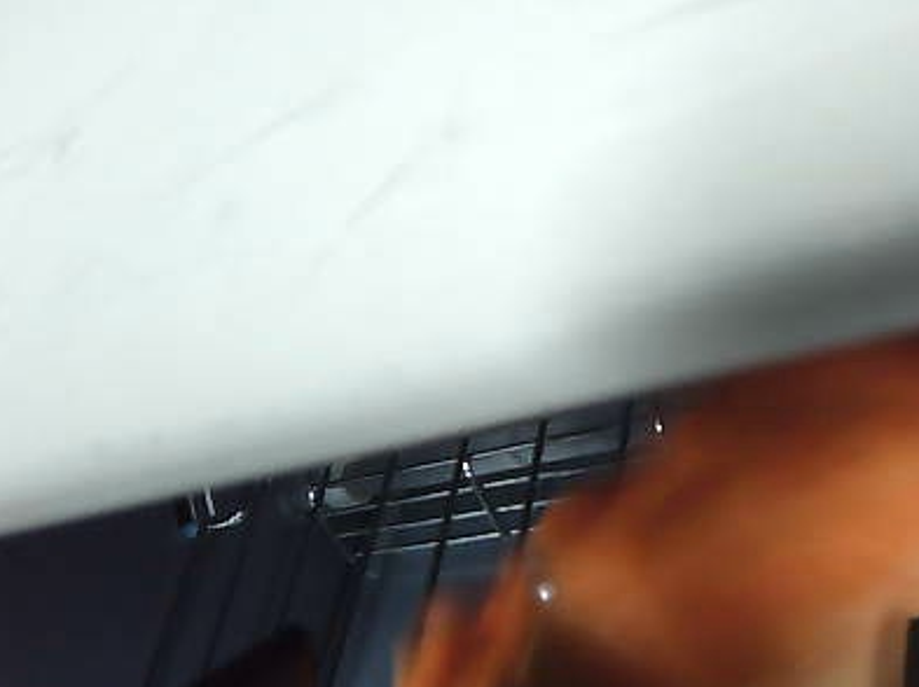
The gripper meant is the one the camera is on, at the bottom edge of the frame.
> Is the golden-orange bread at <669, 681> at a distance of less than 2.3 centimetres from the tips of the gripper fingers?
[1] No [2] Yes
2
